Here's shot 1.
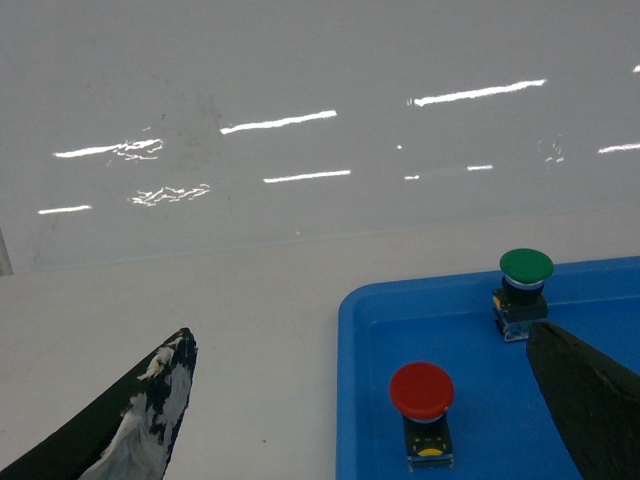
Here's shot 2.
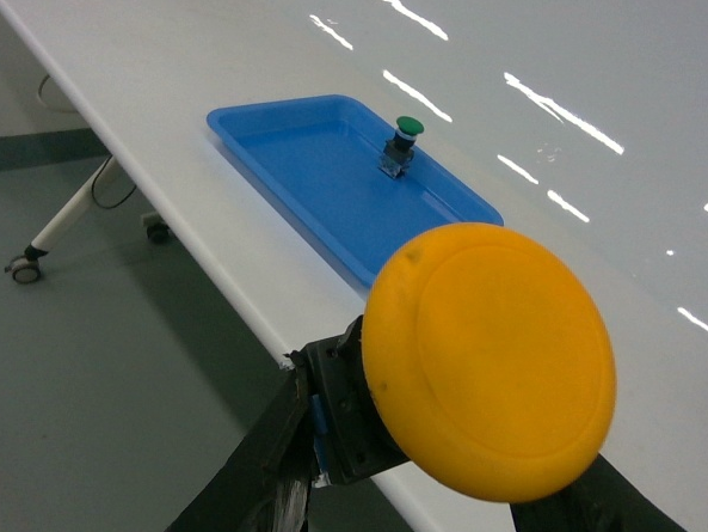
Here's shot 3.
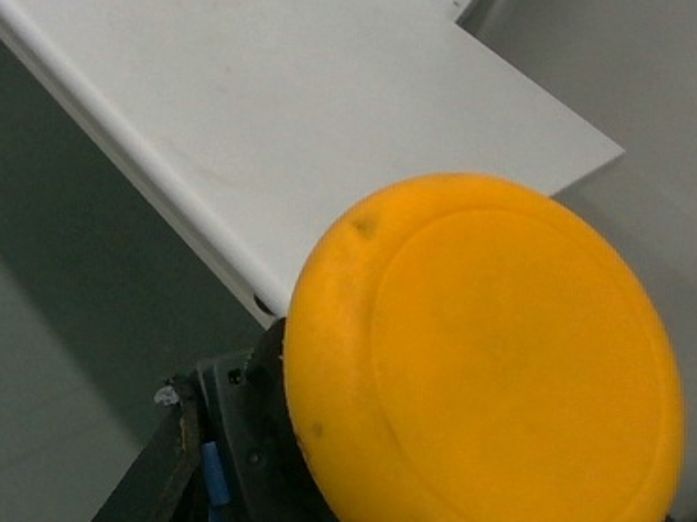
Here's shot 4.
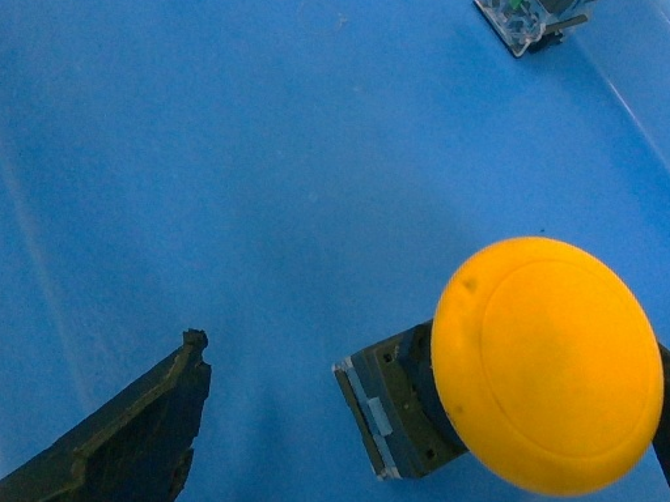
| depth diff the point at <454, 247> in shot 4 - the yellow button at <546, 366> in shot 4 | 3.5 inches |
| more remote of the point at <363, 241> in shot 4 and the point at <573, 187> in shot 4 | the point at <573, 187> in shot 4 |
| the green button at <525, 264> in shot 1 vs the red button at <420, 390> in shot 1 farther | the green button |
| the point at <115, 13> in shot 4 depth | 6.6 inches |
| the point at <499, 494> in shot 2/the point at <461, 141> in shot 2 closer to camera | the point at <499, 494> in shot 2 |
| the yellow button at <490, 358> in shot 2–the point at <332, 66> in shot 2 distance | 35.6 inches |
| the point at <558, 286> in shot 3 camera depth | 2.7 inches |
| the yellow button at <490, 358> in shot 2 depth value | 2.4 inches |
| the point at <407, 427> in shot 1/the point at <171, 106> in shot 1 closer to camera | the point at <407, 427> in shot 1 |
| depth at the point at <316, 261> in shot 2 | 19.3 inches |
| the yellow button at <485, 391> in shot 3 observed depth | 2.5 inches |
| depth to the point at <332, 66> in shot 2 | 34.7 inches |
